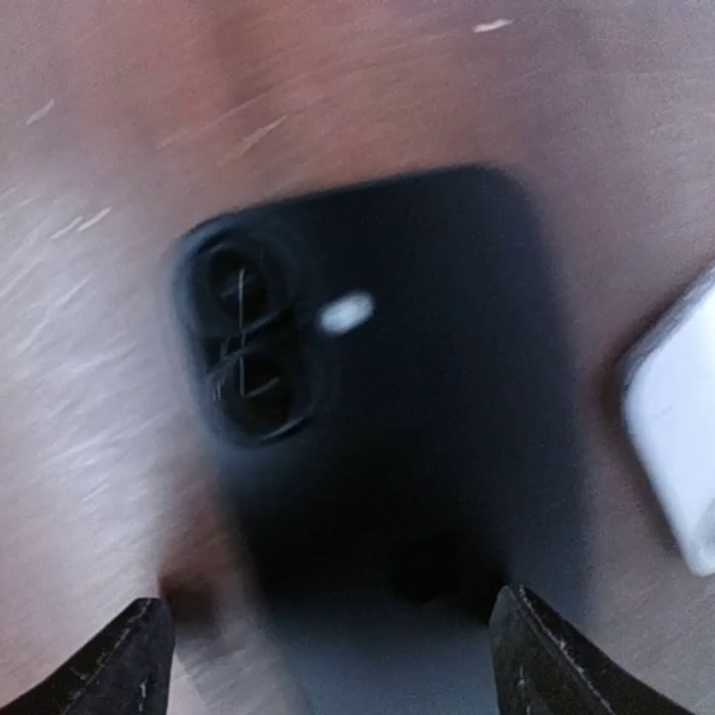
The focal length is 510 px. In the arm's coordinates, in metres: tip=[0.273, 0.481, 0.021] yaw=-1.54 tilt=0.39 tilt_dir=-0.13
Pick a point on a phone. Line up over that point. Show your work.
Phone: pixel (706, 393)
Where the gripper would land: (328, 613)
Gap right in the picture: about 0.086 m
Gap up in the picture: about 0.043 m
Picture right, in the arm's axes = (cos(yaw), sin(yaw)) = (cos(-1.54), sin(-1.54)) = (0.031, -1.000)
Picture up, in the arm's axes = (-sin(yaw), cos(yaw)) = (1.000, 0.031)
Move = gap right * picture right + gap up * picture up = 0.086 * (0.031, -1.000) + 0.043 * (1.000, 0.031) = (0.046, -0.085) m
Target = tip + move = (0.273, 0.481) + (0.046, -0.085) = (0.319, 0.396) m
Distance to move = sqrt(0.046^2 + (-0.085)^2) = 0.097 m
Lined up to begin with (within 0.02 m)? 0.097 >= 0.02, so no
